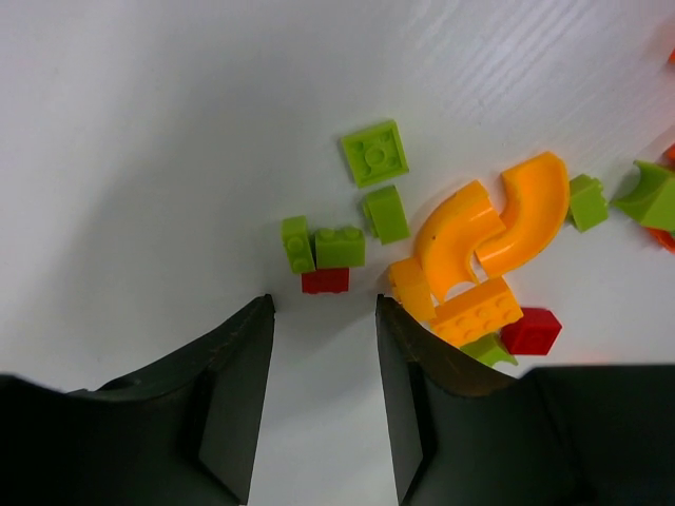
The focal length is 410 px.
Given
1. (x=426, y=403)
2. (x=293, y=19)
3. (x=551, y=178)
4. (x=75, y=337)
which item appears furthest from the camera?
(x=75, y=337)

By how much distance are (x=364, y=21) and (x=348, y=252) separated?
0.213ft

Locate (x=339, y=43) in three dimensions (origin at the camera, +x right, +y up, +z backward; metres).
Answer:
(-0.001, 0.053, -0.104)

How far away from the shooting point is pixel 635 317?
0.555 feet

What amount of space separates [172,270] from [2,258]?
2.05 inches

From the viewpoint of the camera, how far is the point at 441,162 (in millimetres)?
125

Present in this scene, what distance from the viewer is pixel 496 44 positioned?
108 millimetres

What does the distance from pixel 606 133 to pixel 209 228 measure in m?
0.126

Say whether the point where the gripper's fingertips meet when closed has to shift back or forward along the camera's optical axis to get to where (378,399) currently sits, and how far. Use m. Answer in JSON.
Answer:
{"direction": "forward", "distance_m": 0.035}

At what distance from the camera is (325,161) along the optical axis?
12.1 centimetres

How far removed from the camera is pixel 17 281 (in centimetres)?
13.5

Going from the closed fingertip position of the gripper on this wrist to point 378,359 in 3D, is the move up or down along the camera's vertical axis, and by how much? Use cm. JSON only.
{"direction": "down", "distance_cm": 2.5}

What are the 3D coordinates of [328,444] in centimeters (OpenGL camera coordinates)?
(-0.6, -9.3, -20.0)

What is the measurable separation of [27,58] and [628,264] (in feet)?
0.651

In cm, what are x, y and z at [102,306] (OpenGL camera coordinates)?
(-8.4, -1.9, -14.4)

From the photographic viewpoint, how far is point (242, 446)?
0.107 meters

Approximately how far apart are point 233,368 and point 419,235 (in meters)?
0.073

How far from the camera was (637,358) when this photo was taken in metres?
0.184

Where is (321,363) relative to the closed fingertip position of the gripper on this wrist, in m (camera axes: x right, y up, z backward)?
(-0.002, -0.026, -0.019)

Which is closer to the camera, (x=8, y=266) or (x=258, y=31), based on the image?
(x=258, y=31)

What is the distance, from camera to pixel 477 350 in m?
0.161

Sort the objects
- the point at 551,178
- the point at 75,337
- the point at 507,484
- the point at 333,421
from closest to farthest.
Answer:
the point at 507,484 → the point at 551,178 → the point at 75,337 → the point at 333,421

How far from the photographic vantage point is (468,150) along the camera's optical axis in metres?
0.123

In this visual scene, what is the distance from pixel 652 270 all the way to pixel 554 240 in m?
0.046

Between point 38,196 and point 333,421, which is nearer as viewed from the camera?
point 38,196

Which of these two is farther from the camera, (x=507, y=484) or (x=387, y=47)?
(x=387, y=47)

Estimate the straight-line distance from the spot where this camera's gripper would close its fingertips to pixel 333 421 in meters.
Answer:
0.072
